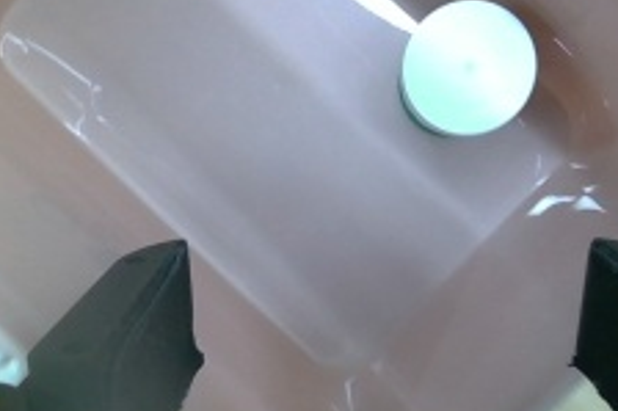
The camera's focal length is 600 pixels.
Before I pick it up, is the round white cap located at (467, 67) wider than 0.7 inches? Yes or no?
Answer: yes
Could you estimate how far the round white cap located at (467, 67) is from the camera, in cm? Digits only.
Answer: 18.2
